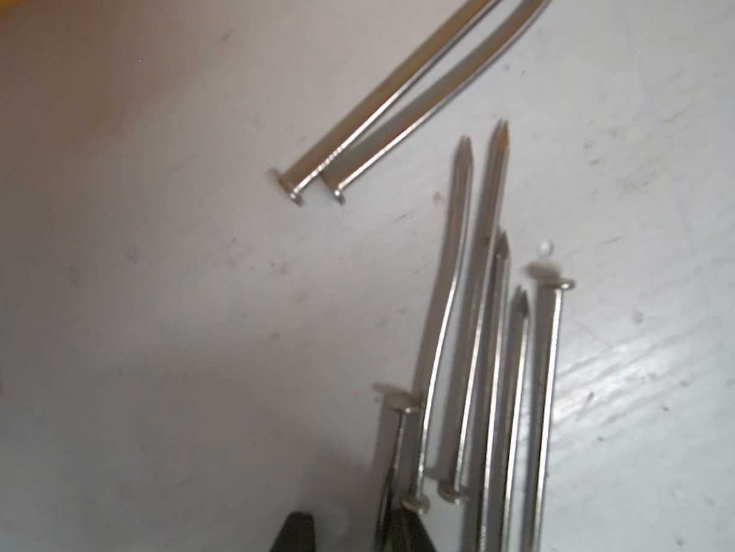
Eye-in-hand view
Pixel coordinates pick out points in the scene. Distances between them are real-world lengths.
Say how far point (687, 532) is from point (36, 238).
=> 6.0 inches
Determine whether point (328, 483) is located at a distance greater than 2 inches from the camera.
=> yes
In three-dimensional space, how far apart are point (451, 165) and point (422, 397)?
=> 1.8 inches
What is the distance between the camera and point (255, 426)?
=> 3.5 inches
I'd like the distance from the camera to point (36, 238).
=> 3.3 inches
how far away is point (328, 483) from point (489, 400)
=> 1.6 inches
At what distance from the camera does point (489, 400) appear?
=> 3.4 inches
From this vantage point, how far off is point (687, 532)?
=> 3.6 inches
